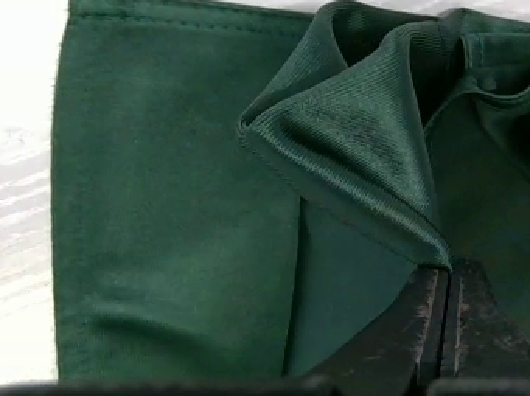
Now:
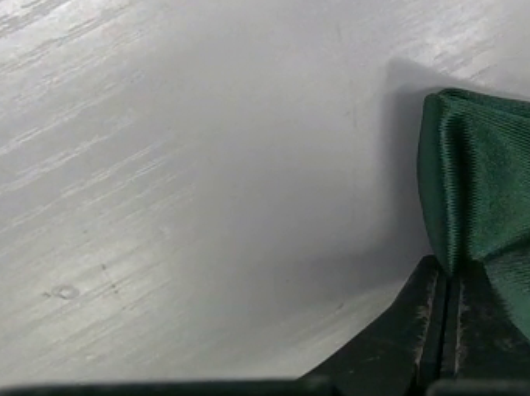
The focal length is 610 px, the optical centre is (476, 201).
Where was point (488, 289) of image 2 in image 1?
on the gripper
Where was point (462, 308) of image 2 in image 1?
on the gripper
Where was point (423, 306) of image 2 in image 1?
on the gripper
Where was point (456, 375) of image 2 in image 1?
on the gripper
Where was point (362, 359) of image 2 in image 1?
on the gripper
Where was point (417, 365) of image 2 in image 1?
on the gripper
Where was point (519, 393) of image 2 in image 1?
on the gripper
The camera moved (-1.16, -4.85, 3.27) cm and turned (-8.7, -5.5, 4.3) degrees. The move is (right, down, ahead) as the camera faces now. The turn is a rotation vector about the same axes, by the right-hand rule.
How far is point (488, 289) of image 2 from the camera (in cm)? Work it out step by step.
Same point in image 1: it moves with the camera, so can't triangulate
Depth by eye ≈ 11.7 cm
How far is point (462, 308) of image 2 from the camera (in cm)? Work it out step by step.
Same point in image 1: it moves with the camera, so can't triangulate
Depth by eye ≈ 10.4 cm
